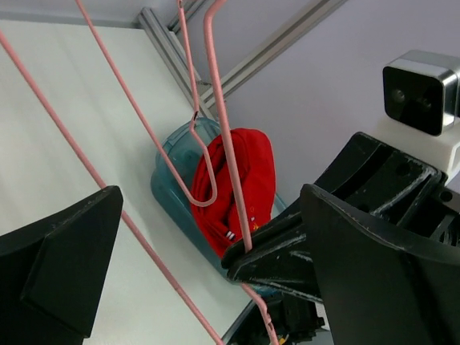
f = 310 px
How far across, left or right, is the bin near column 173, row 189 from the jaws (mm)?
64 millimeters to the left, more or less.
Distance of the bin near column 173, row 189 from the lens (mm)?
About 559 millimeters.
